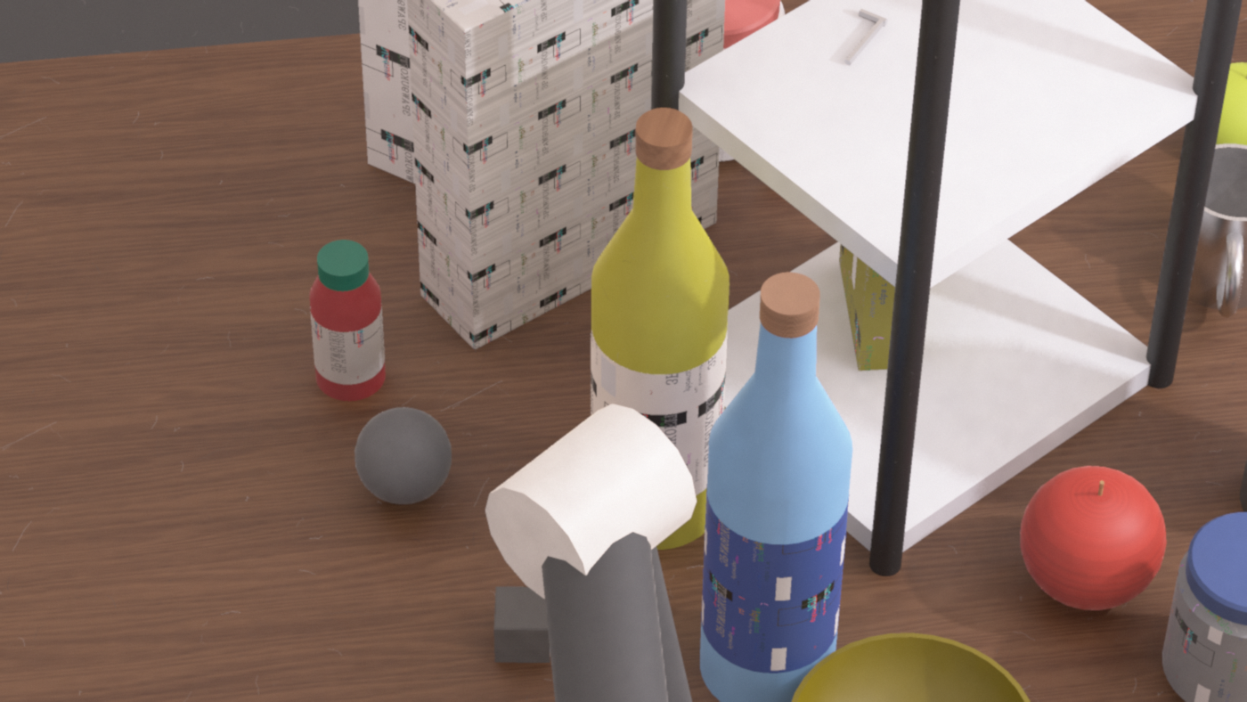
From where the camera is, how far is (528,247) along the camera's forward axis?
6.985 feet

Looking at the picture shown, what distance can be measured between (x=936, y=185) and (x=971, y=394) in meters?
0.324

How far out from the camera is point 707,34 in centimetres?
211.0

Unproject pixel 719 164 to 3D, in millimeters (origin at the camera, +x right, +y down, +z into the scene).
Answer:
(62, -120, 2274)

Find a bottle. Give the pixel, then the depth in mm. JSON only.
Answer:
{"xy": [664, 308], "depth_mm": 1912}

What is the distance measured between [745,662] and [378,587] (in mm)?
230

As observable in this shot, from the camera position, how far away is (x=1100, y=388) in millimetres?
2119

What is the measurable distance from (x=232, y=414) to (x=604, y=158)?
27.1 centimetres

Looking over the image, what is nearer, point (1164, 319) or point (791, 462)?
point (791, 462)

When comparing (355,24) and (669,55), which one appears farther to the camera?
(355,24)

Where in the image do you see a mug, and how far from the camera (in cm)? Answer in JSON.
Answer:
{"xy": [1223, 235], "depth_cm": 214.4}

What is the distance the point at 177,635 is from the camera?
2.006 m

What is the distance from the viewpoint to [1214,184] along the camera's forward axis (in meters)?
2.200

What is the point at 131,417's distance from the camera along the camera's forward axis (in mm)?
2119

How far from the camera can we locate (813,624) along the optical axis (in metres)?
1.920

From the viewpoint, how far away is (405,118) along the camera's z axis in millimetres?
2219

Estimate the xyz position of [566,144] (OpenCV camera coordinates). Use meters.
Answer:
(-0.034, -0.122, 2.091)

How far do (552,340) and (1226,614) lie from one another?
474 millimetres

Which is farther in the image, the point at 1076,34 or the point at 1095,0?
the point at 1095,0
